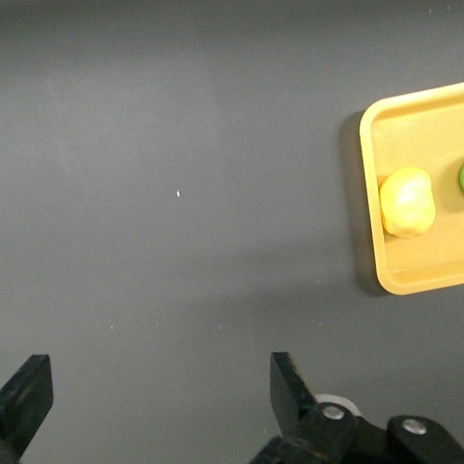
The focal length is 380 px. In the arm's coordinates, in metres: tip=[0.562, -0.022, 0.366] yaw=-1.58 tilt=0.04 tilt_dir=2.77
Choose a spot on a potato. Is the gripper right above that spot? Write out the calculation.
Potato: pixel (407, 202)
Spot straight below the gripper: (182, 246)
Offset right in the picture ≈ 0.287 m
Offset up in the picture ≈ 0.058 m
Picture right, in the arm's axes = (cos(yaw), sin(yaw)) = (cos(-1.58), sin(-1.58)) = (-0.009, -1.000)
Picture up, in the arm's axes = (-sin(yaw), cos(yaw)) = (1.000, -0.009)
Move = offset right · picture right + offset up · picture up = 0.287 · (-0.009, -1.000) + 0.058 · (1.000, -0.009) = (0.055, -0.288) m
New position = tip + move = (0.562, -0.022) + (0.055, -0.288) = (0.617, -0.310) m
Length of the move = √(0.055² + (-0.288)²) = 0.293 m
Lined up (within 0.02 m)? 0.293 ≥ 0.02, so no
